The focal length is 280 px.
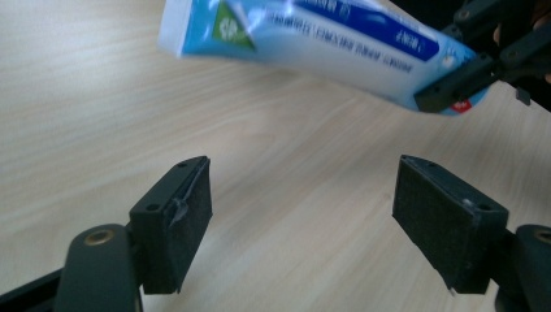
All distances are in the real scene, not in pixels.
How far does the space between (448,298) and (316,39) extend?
0.170m

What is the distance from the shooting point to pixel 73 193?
0.141 meters

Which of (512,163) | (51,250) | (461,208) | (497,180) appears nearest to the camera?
(461,208)

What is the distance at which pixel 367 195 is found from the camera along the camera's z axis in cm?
20.1

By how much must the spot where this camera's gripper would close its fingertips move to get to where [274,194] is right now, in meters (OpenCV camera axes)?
(-0.010, 0.016, 0.064)

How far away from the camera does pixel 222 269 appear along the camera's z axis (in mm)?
142

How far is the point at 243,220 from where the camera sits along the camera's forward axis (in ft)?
0.529

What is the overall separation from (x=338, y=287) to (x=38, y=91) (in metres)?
0.209

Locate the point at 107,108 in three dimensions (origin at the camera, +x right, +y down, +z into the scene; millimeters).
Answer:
(-106, -30, 176)

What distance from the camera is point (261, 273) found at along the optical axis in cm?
14.7

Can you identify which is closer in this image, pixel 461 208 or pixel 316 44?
pixel 461 208

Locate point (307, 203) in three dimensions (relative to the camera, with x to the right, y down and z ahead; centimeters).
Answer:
(2.0, 3.0, 18.1)

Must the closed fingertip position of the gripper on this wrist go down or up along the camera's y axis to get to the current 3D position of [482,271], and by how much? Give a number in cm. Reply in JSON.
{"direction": "down", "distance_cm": 2.1}

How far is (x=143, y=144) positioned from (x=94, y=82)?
6.0cm

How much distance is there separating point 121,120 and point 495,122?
401 mm

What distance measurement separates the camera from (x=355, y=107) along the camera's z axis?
0.261 metres

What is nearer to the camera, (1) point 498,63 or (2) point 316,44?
(2) point 316,44

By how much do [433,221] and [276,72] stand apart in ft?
0.674

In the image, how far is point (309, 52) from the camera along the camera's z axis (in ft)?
0.415

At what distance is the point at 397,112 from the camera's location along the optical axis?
0.917 feet

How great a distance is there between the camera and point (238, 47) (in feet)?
0.388

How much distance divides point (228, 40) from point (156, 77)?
0.112 metres

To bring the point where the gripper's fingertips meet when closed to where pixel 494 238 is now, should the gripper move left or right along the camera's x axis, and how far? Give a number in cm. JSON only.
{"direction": "right", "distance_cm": 4.2}

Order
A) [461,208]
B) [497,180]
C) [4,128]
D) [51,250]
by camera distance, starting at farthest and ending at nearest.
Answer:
[497,180] → [4,128] → [51,250] → [461,208]

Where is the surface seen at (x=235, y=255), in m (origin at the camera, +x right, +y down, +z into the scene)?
(-0.021, 0.052, 0.148)

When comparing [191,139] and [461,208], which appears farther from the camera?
[191,139]

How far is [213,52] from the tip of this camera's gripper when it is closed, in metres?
0.062
